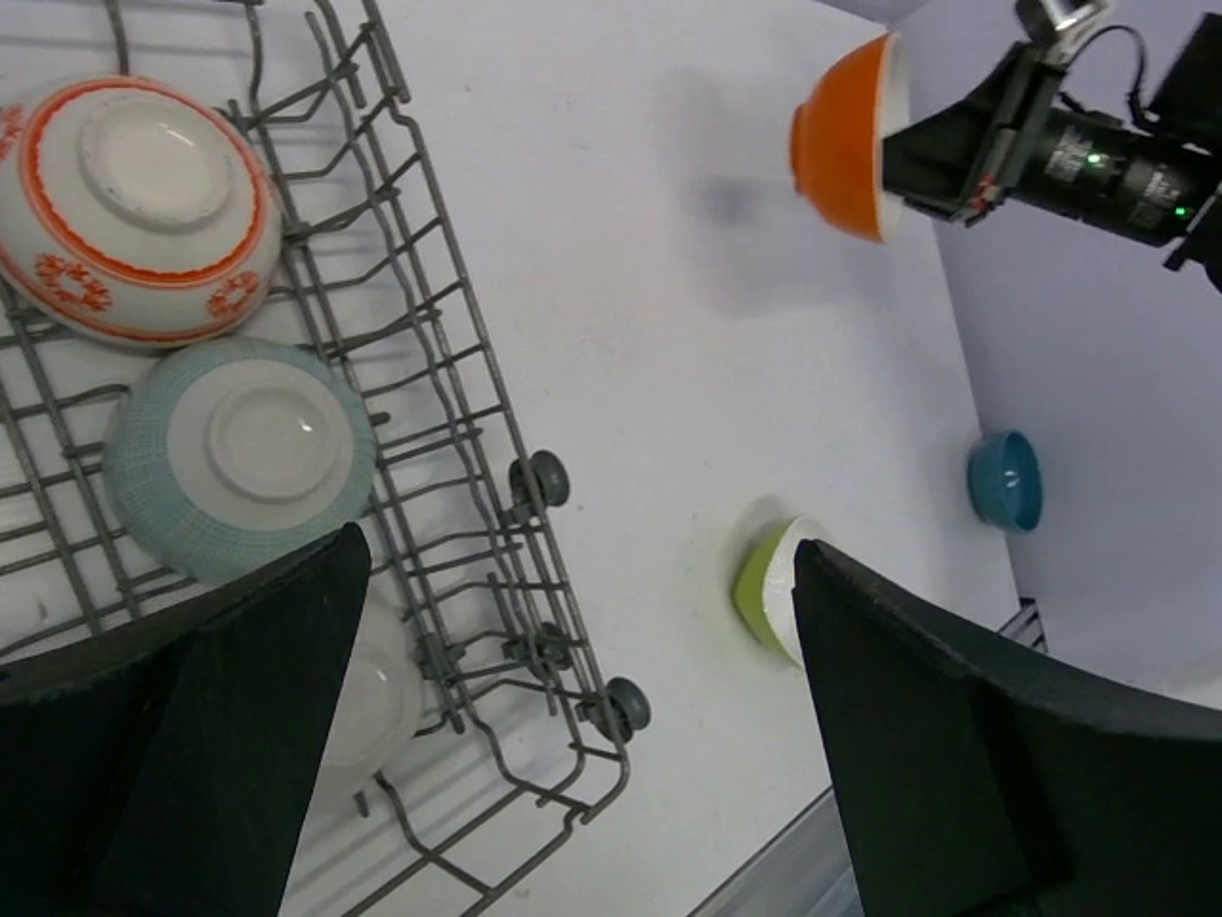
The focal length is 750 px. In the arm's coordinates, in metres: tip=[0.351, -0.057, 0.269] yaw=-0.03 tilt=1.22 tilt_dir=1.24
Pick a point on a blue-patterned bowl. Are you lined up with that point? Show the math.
Blue-patterned bowl: pixel (239, 447)
Where the gripper would land if lowered vertically: (245, 595)
Offset right in the picture ≈ -0.026 m
Offset up in the picture ≈ 0.052 m
Picture right, in the arm's axes = (cos(yaw), sin(yaw)) = (cos(-0.03), sin(-0.03)) = (1.000, -0.030)
Picture up, in the arm's axes = (-sin(yaw), cos(yaw)) = (0.030, 1.000)
Move = offset right × picture right + offset up × picture up = -0.026 × (1.000, -0.030) + 0.052 × (0.030, 1.000) = (-0.024, 0.053) m
Goal = tip + move = (0.351, -0.057) + (-0.024, 0.053) = (0.327, -0.004) m
Distance to move = √((-0.024)² + 0.053²) = 0.058 m
Lined up (within 0.02 m)? 0.058 ≥ 0.02, so no
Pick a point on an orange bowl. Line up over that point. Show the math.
Orange bowl: pixel (854, 106)
Where the gripper would land if lowered vertically: (245, 595)
Offset right in the picture ≈ 0.236 m
Offset up in the picture ≈ 0.270 m
Picture right, in the arm's axes = (cos(yaw), sin(yaw)) = (cos(-0.03), sin(-0.03)) = (1.000, -0.030)
Picture up, in the arm's axes = (-sin(yaw), cos(yaw)) = (0.030, 1.000)
Move = offset right × picture right + offset up × picture up = 0.236 × (1.000, -0.030) + 0.270 × (0.030, 1.000) = (0.244, 0.263) m
Goal = tip + move = (0.351, -0.057) + (0.244, 0.263) = (0.595, 0.206) m
Distance to move = √(0.244² + 0.263²) = 0.359 m
Lined up already (within 0.02 m)? 0.359 ≥ 0.02, so no
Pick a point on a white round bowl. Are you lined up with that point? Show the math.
White round bowl: pixel (138, 205)
Where the gripper would land if lowered vertically: (245, 595)
Offset right in the picture ≈ -0.072 m
Offset up in the picture ≈ 0.135 m
Picture right, in the arm's axes = (cos(yaw), sin(yaw)) = (cos(-0.03), sin(-0.03)) = (1.000, -0.030)
Picture up, in the arm's axes = (-sin(yaw), cos(yaw)) = (0.030, 1.000)
Move = offset right × picture right + offset up × picture up = -0.072 × (1.000, -0.030) + 0.135 × (0.030, 1.000) = (-0.068, 0.137) m
Goal = tip + move = (0.351, -0.057) + (-0.068, 0.137) = (0.283, 0.080) m
Distance to move = √((-0.068)² + 0.137²) = 0.153 m
Lined up (within 0.02 m)? 0.153 ≥ 0.02, so no
